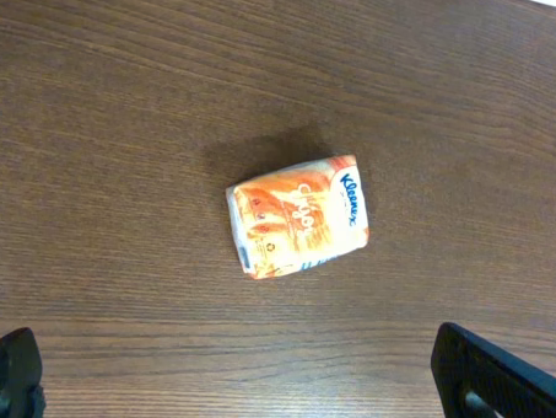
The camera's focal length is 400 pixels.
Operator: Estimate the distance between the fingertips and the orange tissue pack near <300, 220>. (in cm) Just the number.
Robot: 12.8
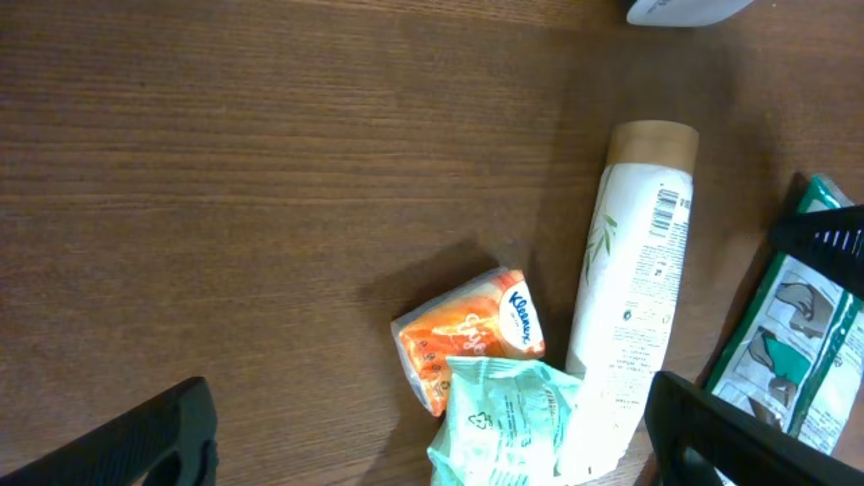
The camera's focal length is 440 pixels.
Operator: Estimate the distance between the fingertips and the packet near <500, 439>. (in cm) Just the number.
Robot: 13.7
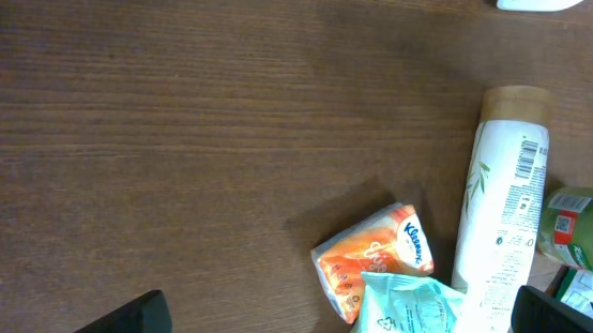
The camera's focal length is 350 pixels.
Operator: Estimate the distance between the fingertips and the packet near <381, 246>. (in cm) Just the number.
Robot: 13.3
